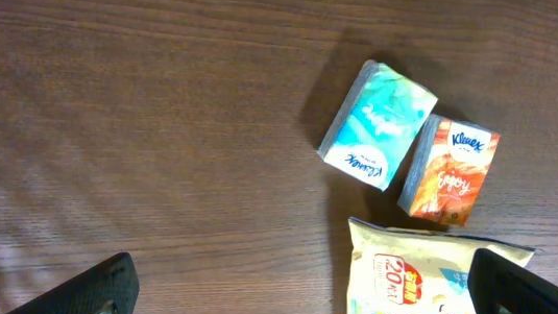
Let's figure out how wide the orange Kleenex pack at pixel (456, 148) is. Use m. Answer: approx. 0.054 m
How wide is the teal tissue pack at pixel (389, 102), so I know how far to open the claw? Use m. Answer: approx. 0.054 m
